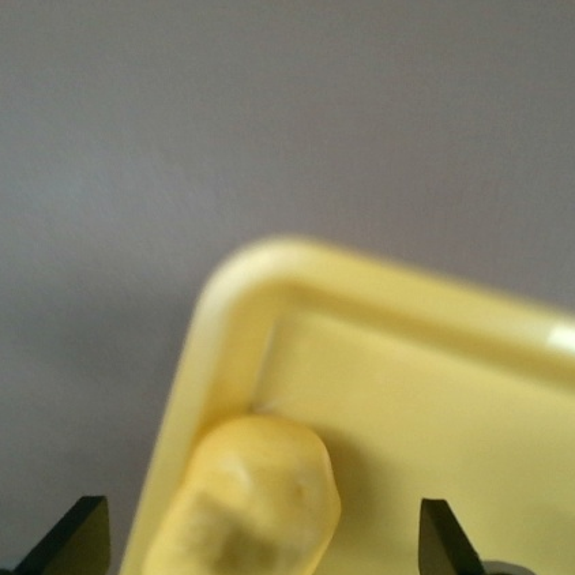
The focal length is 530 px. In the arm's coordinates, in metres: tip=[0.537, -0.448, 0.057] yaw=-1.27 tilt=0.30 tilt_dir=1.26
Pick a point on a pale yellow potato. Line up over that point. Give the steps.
Pale yellow potato: at (247, 538)
Spot straight below the gripper: (292, 507)
Gap right in the image ≈ -0.016 m
Gap up in the image ≈ -0.010 m
Image right, in the arm's axes = (cos(yaw), sin(yaw)) = (cos(-1.27), sin(-1.27)) = (0.296, -0.955)
Image up, in the arm's axes = (-sin(yaw), cos(yaw)) = (0.955, 0.296)
Move = gap right × image right + gap up × image up = -0.016 × (0.296, -0.955) + (-0.010) × (0.955, 0.296) = (-0.014, 0.012) m
Target = tip + move = (0.537, -0.448) + (-0.014, 0.012) = (0.523, -0.436) m
Length of the move = √((-0.014)² + 0.012²) = 0.018 m
Lined up to begin with (within 0.02 m)? 0.018 < 0.02, so yes
